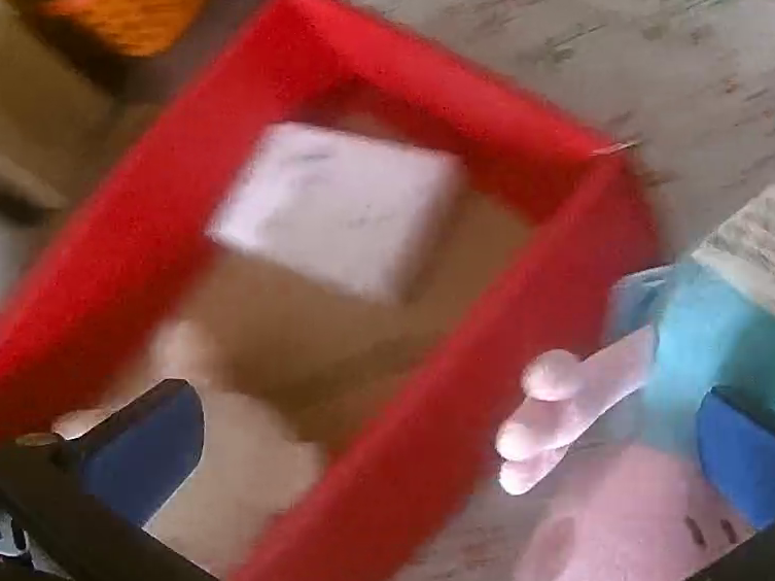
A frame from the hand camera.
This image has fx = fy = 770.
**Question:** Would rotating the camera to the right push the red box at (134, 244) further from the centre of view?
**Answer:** yes

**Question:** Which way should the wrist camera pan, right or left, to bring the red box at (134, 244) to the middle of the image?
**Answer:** left

